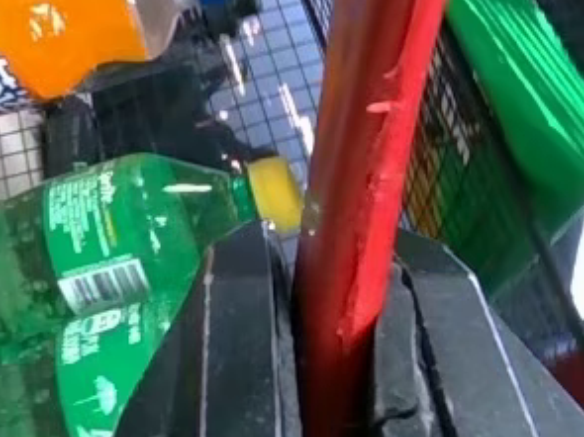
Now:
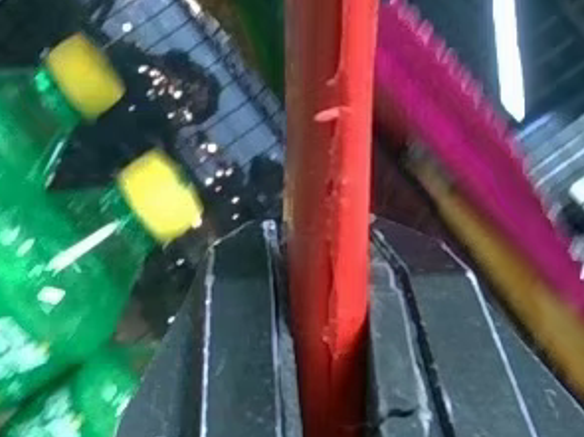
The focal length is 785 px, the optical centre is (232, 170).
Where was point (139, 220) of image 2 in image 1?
hidden
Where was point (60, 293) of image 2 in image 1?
hidden
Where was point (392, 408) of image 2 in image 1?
on the gripper
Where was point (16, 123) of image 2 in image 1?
[199, 219]
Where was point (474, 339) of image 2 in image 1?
on the gripper
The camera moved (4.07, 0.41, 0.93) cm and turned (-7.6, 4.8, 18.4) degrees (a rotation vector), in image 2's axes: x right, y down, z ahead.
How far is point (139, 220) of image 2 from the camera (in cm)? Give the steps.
In image 1: hidden, so can't triangulate
Depth by eye ≈ 25.1 cm
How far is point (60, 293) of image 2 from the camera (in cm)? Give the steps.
In image 1: hidden, so can't triangulate
Depth by eye ≈ 24.3 cm
